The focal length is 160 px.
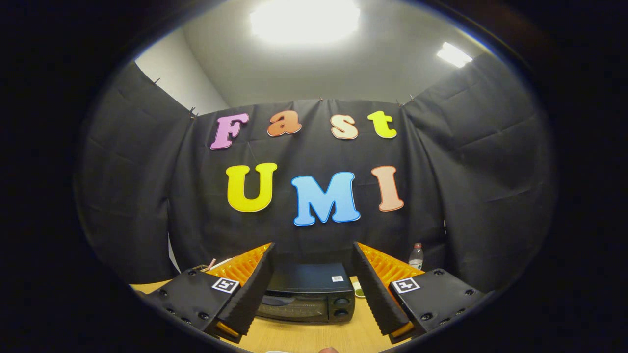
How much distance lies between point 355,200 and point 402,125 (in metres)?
0.765

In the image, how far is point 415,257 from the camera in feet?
1.410

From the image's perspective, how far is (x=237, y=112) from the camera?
959 mm

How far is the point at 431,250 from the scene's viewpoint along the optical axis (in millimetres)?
649

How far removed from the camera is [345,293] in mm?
283

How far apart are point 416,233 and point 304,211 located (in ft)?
2.141

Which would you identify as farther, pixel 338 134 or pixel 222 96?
pixel 222 96

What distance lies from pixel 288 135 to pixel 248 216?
583 millimetres

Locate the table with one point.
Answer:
(314,336)

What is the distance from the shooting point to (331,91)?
207.1 centimetres

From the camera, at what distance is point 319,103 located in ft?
3.396

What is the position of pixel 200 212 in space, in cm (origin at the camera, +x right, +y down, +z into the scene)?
(-68.2, 22.1, 70.3)

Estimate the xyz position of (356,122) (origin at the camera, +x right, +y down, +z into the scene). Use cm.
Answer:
(25.7, -44.3, 99.0)

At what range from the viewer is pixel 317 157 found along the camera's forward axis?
872mm

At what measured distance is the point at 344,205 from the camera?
2.592ft

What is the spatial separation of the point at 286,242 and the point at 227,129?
904 millimetres

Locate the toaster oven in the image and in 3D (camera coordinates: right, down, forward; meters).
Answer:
[309,294], at (-0.023, 0.325, 0.285)

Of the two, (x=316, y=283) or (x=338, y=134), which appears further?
(x=338, y=134)

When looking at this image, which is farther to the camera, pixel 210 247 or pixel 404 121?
pixel 404 121
